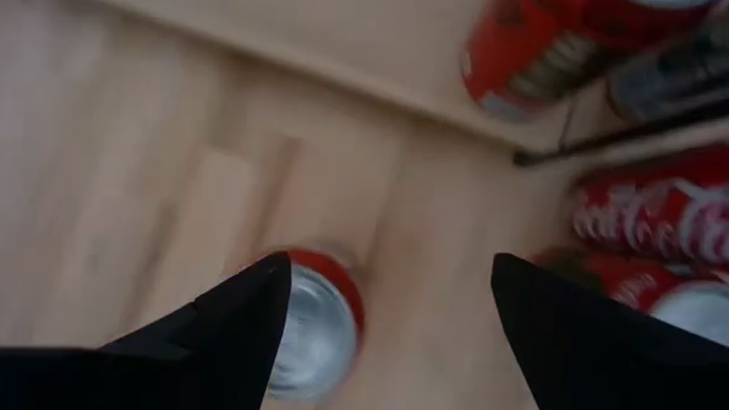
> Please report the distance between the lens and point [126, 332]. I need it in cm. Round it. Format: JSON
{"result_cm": 28}
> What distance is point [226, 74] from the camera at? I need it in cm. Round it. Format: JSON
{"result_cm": 28}
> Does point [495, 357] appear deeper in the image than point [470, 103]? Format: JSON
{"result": true}
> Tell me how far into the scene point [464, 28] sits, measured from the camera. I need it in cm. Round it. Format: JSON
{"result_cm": 24}
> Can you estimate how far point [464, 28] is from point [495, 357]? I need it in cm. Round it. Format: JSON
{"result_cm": 22}
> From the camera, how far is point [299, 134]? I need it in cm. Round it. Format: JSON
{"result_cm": 28}
